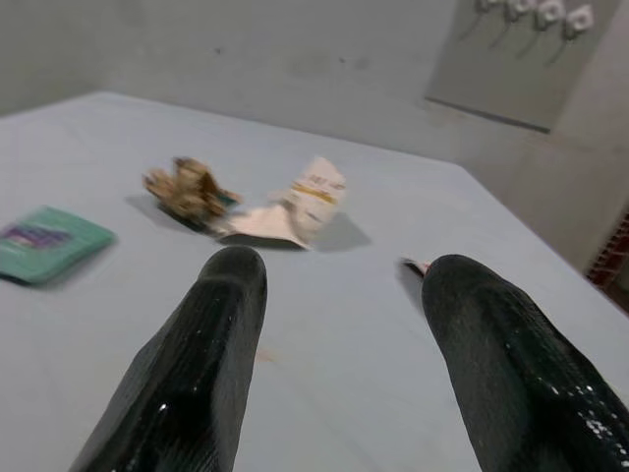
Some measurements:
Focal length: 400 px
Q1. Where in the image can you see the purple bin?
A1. I don't see a purple bin.

Q2. Where in the image do you see a flat teal packet, and how far from the camera (in cm)?
A2. (44, 241), 29.5 centimeters

Q3. Give the pixel coordinates of the white crumpled paper wrapper.
A3. (295, 202)

